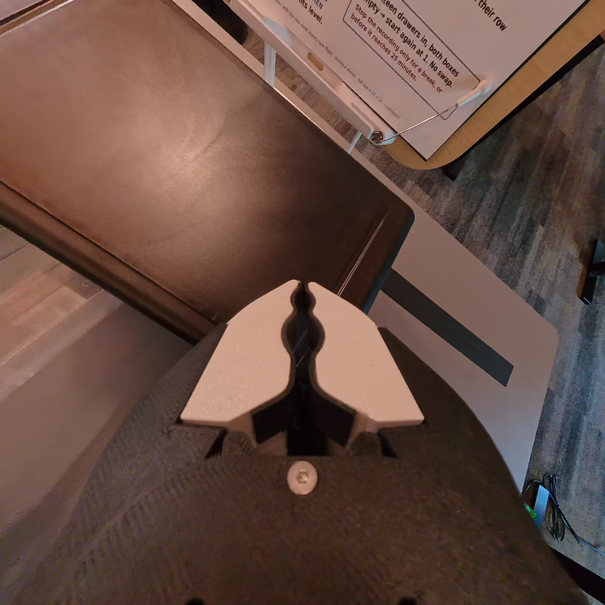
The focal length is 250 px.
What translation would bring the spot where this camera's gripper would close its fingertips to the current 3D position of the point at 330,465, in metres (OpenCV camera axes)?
(0.006, 0.041, -0.093)

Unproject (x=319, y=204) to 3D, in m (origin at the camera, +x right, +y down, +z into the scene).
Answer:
(0.011, -0.062, 0.160)

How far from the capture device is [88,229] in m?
0.119

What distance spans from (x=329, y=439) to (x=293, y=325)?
286 millimetres

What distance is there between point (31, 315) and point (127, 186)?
0.264m

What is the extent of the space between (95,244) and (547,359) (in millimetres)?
728

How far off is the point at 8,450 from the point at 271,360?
352 mm

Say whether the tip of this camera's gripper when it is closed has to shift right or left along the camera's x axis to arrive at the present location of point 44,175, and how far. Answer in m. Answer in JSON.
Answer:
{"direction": "left", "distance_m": 0.118}

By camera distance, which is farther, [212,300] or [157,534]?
[212,300]

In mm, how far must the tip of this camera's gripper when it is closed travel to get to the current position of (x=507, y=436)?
529

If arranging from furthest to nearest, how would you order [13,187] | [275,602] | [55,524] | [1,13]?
[55,524]
[1,13]
[13,187]
[275,602]

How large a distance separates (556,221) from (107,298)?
261.9cm

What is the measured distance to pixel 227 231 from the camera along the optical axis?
0.139m

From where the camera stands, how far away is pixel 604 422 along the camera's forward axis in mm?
1579

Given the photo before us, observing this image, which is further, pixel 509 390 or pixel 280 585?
pixel 509 390

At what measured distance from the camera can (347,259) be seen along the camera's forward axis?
0.523ft

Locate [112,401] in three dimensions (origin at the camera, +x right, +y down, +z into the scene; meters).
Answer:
(-0.212, 0.111, 0.284)

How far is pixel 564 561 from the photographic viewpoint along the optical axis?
3.633 feet

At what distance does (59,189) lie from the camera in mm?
118

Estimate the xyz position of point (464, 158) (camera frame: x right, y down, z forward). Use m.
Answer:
(1.015, -0.905, 1.593)

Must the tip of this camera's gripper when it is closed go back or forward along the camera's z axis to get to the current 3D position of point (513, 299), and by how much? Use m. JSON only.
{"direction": "forward", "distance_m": 0.370}

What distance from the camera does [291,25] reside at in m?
0.240

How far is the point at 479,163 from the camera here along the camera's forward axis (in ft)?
5.485

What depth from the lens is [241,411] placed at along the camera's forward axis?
0.066m

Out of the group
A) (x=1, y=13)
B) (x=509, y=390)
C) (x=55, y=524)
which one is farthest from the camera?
(x=509, y=390)

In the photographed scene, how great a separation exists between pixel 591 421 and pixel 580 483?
372mm

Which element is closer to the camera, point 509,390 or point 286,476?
point 286,476
